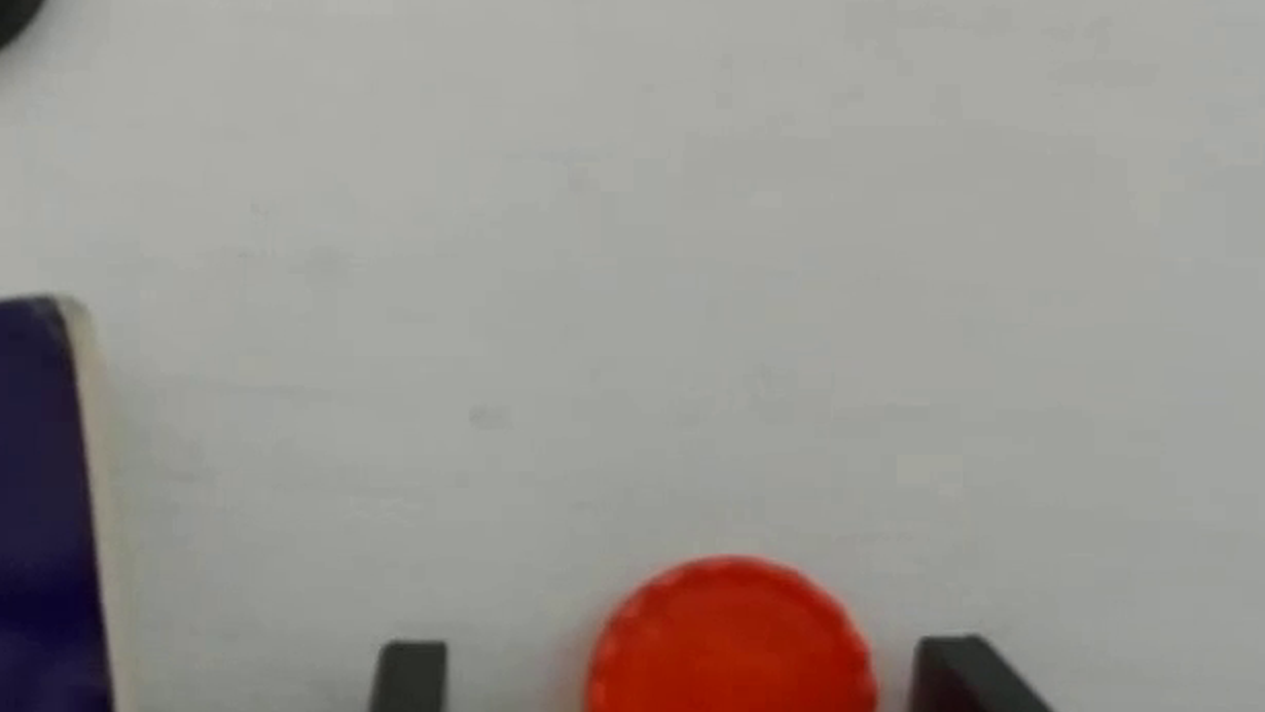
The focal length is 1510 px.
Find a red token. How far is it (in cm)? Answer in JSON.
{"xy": [727, 678], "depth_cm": 16.6}
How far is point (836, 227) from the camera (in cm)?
17.3
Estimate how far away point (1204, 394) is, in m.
0.172
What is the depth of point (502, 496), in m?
0.171
